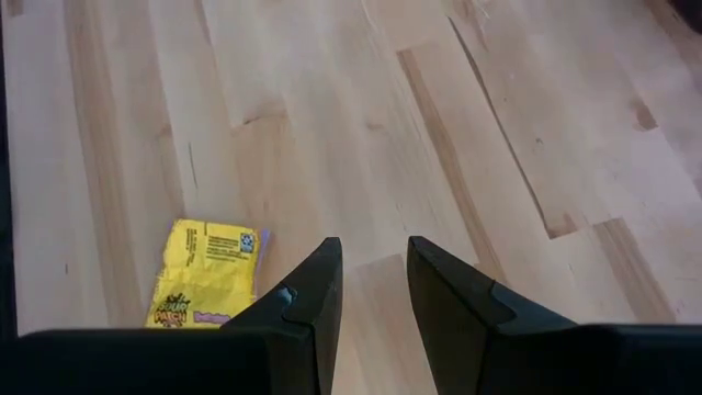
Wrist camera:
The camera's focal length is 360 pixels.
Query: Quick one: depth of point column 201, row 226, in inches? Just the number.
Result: 9.5
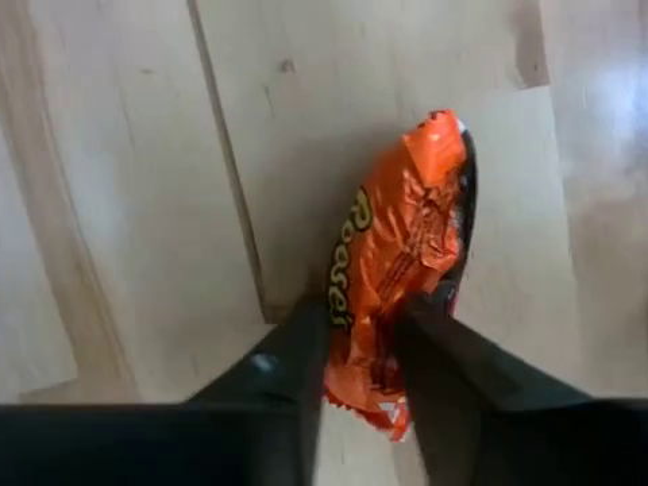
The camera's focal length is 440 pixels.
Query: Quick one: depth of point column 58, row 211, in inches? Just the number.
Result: 3.7
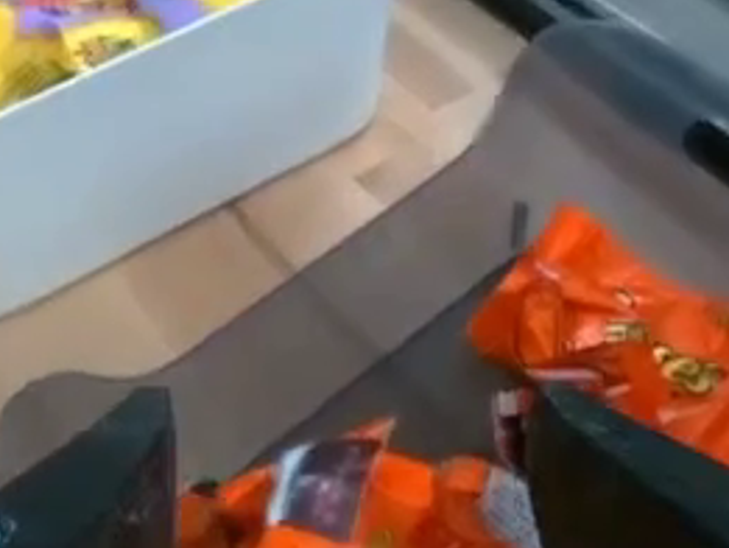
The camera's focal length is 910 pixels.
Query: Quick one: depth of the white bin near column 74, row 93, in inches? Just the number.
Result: 9.6
